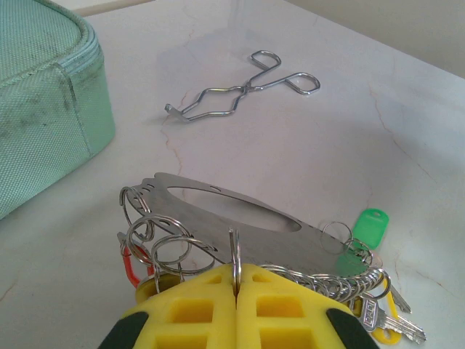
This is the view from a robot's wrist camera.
<question>In a mirrored copy of this image, which would be further left, the mint-green fabric pouch or the green tag @ <370, 227>?</question>
<answer>the green tag</answer>
<question>Would shifting the mint-green fabric pouch to the left, in the camera's view, reduce its clearance from the key @ <399, 301>?</question>
<answer>no</answer>
<question>In top-left-origin pixel coordinates, is the y of the green tag @ <370, 227> minus the y of the key @ <399, 301> positive or negative?</question>
<answer>negative</answer>
<question>If the hand sits mid-frame, which side of it, right or left, has less room to spare because of the green tag @ <370, 227>?</question>
<answer>right</answer>
